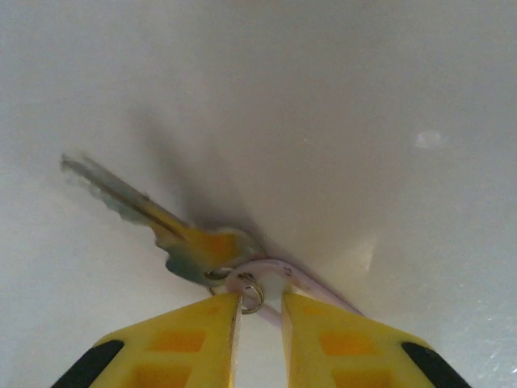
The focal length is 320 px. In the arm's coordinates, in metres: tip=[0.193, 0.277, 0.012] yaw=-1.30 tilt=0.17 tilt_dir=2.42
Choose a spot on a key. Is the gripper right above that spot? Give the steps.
Key: at (196, 250)
Spot straight below the gripper: (261, 307)
Gap right in the picture ≈ -0.017 m
Gap up in the picture ≈ 0.021 m
Picture right, in the arm's axes = (cos(yaw), sin(yaw)) = (cos(-1.30), sin(-1.30)) = (0.267, -0.964)
Picture up, in the arm's axes = (-sin(yaw), cos(yaw)) = (0.964, 0.267)
Move = gap right * picture right + gap up * picture up = -0.017 * (0.267, -0.964) + 0.021 * (0.964, 0.267) = (0.016, 0.022) m
Target = tip + move = (0.193, 0.277) + (0.016, 0.022) = (0.209, 0.299) m
Length of the move = sqrt(0.016^2 + 0.022^2) = 0.027 m
Lined up (within 0.02 m)? 0.027 >= 0.02, so no
